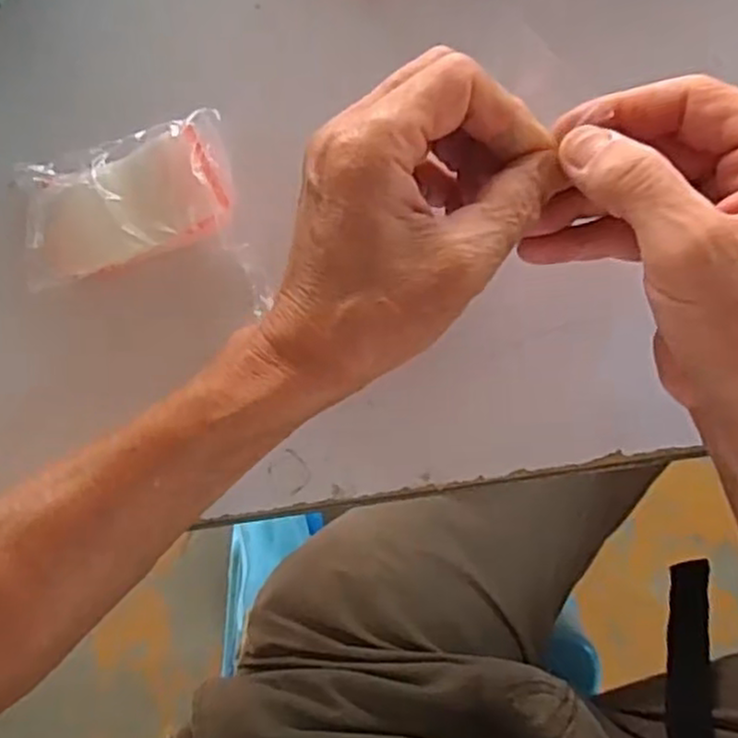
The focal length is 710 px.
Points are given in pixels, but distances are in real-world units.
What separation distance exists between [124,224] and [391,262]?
138 millimetres

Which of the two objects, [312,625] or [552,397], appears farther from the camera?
[312,625]

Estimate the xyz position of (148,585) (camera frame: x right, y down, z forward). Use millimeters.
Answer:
(-373, 364, 1158)

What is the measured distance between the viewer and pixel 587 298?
1.067 feet

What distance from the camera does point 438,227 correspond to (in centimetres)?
24.6

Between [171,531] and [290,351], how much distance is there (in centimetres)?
9.1

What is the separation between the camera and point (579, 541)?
1.530 feet

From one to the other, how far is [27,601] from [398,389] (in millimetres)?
176

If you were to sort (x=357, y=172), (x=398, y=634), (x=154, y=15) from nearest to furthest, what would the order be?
(x=357, y=172) < (x=154, y=15) < (x=398, y=634)

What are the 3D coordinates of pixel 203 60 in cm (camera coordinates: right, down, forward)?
(-7.7, -14.1, 32.2)

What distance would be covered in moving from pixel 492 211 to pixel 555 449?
12.6 centimetres

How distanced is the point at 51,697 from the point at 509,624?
94.7 cm

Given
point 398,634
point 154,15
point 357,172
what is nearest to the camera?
point 357,172

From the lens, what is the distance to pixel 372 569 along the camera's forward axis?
42.3 centimetres

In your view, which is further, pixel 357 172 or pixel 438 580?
pixel 438 580

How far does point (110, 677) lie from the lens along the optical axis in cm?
112.5

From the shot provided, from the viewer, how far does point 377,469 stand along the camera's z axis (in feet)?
1.07

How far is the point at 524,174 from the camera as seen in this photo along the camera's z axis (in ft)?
0.85

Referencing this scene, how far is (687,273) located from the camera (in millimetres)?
236

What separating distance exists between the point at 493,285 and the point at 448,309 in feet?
0.27

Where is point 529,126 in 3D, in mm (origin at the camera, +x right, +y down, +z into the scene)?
(54, -84, 258)

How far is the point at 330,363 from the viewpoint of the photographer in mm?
252

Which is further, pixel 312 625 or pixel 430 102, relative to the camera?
pixel 312 625
